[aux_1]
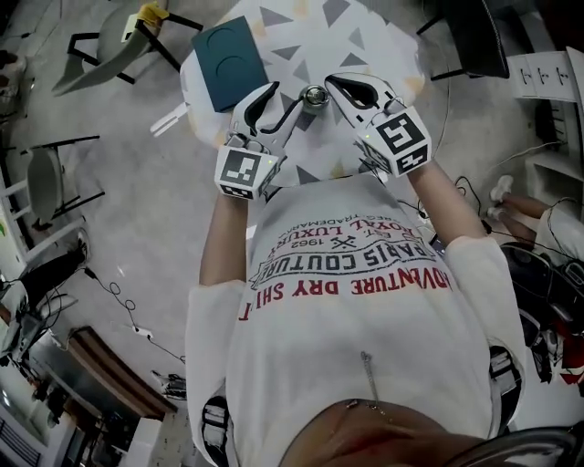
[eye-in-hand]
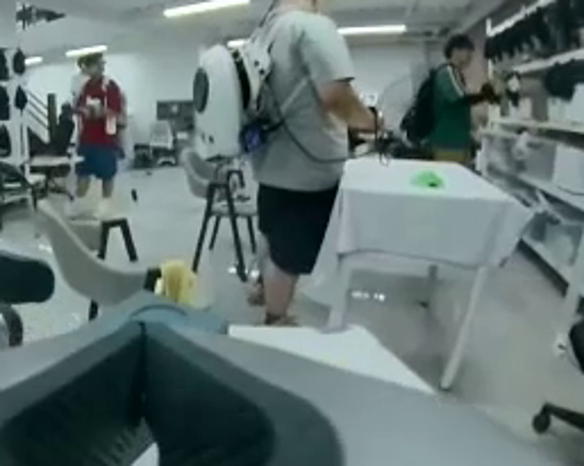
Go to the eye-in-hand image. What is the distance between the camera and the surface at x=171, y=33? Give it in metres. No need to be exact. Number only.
4.0
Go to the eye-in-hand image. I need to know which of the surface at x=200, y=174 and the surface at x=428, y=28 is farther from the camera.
surface at x=428, y=28
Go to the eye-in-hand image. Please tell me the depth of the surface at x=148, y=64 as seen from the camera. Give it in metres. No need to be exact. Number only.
4.1
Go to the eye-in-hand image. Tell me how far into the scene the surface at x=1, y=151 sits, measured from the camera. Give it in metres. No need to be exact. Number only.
2.5
